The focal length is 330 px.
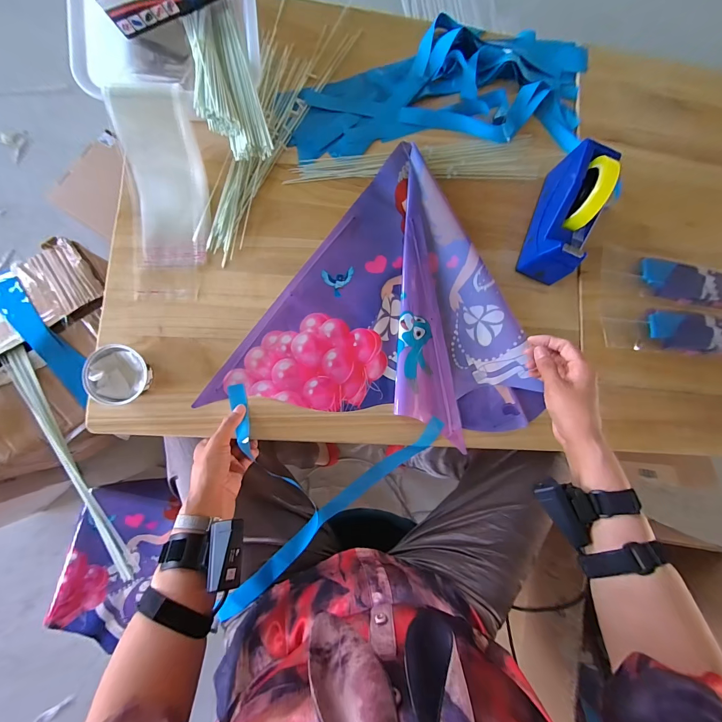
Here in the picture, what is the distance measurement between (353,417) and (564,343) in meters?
0.317

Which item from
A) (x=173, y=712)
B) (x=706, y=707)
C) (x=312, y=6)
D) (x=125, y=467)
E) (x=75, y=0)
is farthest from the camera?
(x=125, y=467)

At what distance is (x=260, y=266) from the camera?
1.767 feet

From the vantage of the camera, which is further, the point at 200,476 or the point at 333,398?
the point at 333,398

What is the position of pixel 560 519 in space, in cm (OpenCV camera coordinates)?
(22.8, 18.0, 38.2)

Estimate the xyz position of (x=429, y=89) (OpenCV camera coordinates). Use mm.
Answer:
(125, -500, 615)

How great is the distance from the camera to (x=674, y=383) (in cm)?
63.5

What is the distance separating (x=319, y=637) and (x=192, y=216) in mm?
569

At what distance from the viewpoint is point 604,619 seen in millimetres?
357

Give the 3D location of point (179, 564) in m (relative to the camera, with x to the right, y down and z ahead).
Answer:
(-0.202, 0.226, 0.371)

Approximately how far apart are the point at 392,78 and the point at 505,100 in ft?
0.687

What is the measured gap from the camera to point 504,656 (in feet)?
1.184

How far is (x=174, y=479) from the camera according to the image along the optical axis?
1.744ft

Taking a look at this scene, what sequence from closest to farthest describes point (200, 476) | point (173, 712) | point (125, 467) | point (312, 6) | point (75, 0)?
point (173, 712)
point (200, 476)
point (75, 0)
point (312, 6)
point (125, 467)

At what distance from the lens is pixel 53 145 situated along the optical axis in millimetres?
1091

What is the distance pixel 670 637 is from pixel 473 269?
49.3cm

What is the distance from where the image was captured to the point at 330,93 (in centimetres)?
58.9

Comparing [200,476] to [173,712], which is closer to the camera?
[173,712]

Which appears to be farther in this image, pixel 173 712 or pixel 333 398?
pixel 333 398

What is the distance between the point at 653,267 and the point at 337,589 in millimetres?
747

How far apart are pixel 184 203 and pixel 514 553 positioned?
767 mm

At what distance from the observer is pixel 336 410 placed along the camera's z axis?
528mm

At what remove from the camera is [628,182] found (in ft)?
2.252
